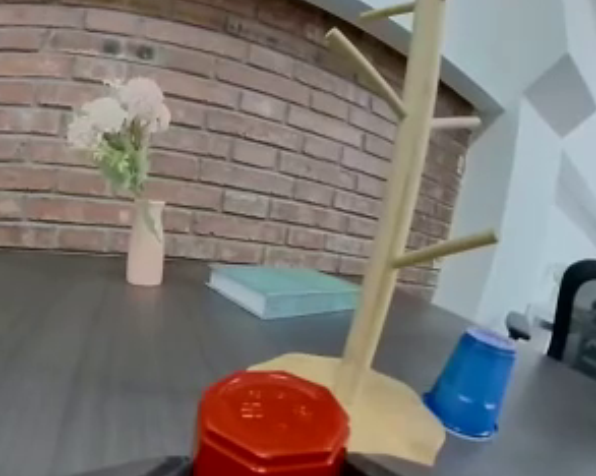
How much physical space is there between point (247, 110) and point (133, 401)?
2.213 feet

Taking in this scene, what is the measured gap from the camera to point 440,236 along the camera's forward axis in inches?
42.72

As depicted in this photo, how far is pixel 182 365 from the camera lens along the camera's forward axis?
0.777 ft

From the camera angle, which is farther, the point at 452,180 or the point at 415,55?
the point at 452,180

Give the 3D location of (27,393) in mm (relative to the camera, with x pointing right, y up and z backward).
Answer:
(-185, -99, -144)

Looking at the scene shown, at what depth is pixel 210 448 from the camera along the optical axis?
0.08m

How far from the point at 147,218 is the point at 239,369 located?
289mm

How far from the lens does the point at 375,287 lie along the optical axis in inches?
7.86

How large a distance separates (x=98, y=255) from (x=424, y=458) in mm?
654

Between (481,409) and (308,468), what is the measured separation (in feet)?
0.69

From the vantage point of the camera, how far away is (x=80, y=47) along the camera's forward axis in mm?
518

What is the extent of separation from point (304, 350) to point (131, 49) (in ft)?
2.26

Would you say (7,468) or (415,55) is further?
(415,55)

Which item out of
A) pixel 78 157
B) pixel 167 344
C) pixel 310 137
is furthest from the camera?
pixel 310 137

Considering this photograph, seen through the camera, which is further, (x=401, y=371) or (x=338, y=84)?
(x=338, y=84)

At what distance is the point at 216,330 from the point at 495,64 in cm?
118.5

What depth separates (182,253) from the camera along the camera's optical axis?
2.209 feet

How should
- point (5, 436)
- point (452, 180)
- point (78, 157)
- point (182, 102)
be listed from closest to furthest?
point (5, 436) → point (78, 157) → point (182, 102) → point (452, 180)

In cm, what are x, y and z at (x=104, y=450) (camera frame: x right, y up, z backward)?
(-10.7, -11.5, -12.3)

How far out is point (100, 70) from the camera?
0.55 metres

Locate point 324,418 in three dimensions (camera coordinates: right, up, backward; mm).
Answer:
(10, -62, -95)

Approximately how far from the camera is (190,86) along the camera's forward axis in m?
0.64

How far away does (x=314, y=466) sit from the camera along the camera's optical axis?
0.258ft
